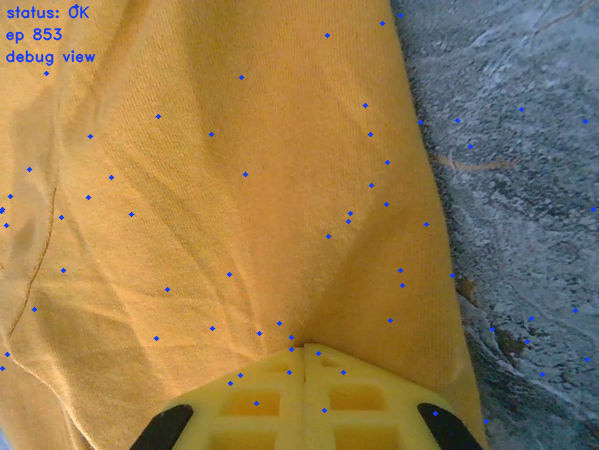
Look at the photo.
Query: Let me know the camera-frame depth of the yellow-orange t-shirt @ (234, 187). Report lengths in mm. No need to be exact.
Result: 94 millimetres.
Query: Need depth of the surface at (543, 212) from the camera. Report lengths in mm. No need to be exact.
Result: 63 millimetres.
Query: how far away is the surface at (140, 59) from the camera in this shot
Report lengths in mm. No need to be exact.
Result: 96 millimetres.
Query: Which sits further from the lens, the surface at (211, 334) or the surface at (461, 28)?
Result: The surface at (211, 334).
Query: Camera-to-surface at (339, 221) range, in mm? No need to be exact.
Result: 79 millimetres.
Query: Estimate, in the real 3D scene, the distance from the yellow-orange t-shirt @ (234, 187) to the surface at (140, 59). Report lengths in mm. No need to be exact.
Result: 43 millimetres.
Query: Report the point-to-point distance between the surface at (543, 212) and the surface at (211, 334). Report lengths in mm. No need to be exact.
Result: 87 millimetres.
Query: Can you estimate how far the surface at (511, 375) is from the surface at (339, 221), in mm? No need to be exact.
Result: 45 millimetres.
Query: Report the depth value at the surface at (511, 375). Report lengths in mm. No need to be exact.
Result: 71 millimetres.
